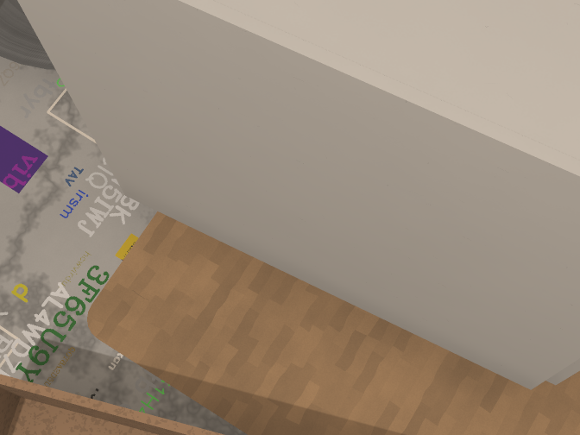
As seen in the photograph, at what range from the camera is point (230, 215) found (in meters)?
0.542

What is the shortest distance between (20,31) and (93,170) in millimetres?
115

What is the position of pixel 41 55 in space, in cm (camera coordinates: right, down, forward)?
(-16.9, -11.0, 63.9)

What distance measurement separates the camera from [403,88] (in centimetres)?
31.0

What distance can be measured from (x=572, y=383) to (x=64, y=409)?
0.316m

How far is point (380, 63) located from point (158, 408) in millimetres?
334

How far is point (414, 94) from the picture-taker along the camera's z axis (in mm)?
309

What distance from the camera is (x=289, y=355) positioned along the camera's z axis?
23.13 inches

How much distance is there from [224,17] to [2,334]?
0.350 m

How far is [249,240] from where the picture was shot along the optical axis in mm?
574

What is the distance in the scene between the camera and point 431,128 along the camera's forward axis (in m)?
0.318

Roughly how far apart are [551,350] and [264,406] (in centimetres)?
18.5

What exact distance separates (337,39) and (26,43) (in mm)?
388

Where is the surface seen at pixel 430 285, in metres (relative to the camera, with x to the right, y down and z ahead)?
(0.073, 0.035, 0.481)

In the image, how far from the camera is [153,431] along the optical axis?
55.0cm

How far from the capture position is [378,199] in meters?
0.405

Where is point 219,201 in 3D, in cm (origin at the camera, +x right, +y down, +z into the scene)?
(-4.0, -0.9, 52.7)

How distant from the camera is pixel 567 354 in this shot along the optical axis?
0.475 meters
